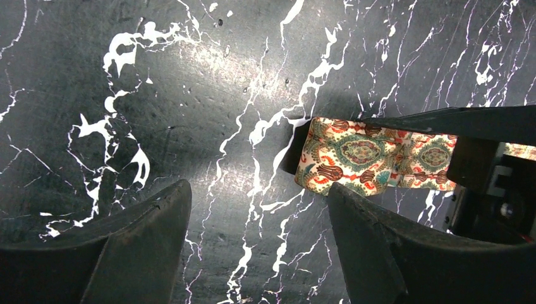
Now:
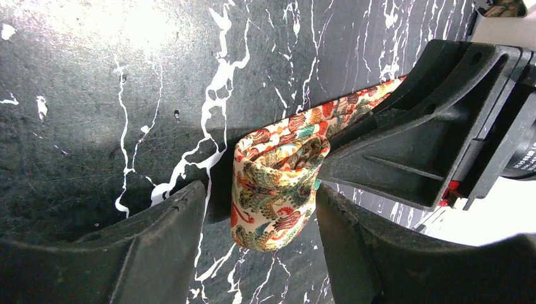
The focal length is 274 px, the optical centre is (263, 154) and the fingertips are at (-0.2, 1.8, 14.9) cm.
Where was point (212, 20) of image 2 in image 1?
[324, 34]
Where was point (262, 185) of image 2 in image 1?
[316, 133]
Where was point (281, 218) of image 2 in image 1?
[324, 164]
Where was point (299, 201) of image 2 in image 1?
[342, 159]
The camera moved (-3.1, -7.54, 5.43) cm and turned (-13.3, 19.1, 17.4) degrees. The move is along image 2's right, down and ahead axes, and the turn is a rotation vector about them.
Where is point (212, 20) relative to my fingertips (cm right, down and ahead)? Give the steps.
In image 1: (324, 34)
Lens distortion: small
Corrected for the turn = (324, 34) rotated by (13.3, -19.1, -17.4) degrees = (179, -53)
Shift in y = -53 - 20 = -73 px
Pixels from centre = -53 - 154 = -207 px
Depth = (focal length * move down - pixels from centre * move ahead) / shift = (274 * (-7.54) - (-207) * 5.43) / (-73) = (-2065.96 - (-1124.01)) / (-73) = -941.95 / (-73) = 12.9 cm
Right of the camera = (x - centre x) * depth / focal length = (212 - 263) * 12.9 / 274 = -2.4 cm
Down from the camera = (y - centre y) * depth / focal length = (20 - 154) * 12.9 / 274 = -6.3 cm
From the fingertips = (right, down, depth) - fingertips = (-2.4, -6.3, 12.9) - (-0.2, 1.8, 14.9) = (-2.2, -8.1, -2.0) cm
Would the fingertips close on that exact spot? no
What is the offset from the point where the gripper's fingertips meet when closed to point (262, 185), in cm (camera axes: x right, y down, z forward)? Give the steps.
In image 1: (316, 133)
Lens distortion: small
Corrected for the turn = (316, 133) rotated by (13.3, -19.1, -17.4) degrees = (206, 66)
Shift in y = 66 - 185 = -119 px
Pixels from centre = 66 - 154 = -88 px
Depth = (focal length * move down - pixels from centre * move ahead) / shift = (274 * (-7.54) - (-88) * 5.43) / (-119) = (-2065.96 - (-477.84)) / (-119) = -1588.12 / (-119) = 13.3 cm
Right of the camera = (x - centre x) * depth / focal length = (262 - 263) * 13.3 / 274 = 0.0 cm
Down from the camera = (y - centre y) * depth / focal length = (185 - 154) * 13.3 / 274 = 1.5 cm
From the fingertips = (right, down, depth) - fingertips = (0.0, 1.5, 13.3) - (-0.2, 1.8, 14.9) = (0.2, -0.3, -1.6) cm
Would the fingertips close on that exact spot? maybe
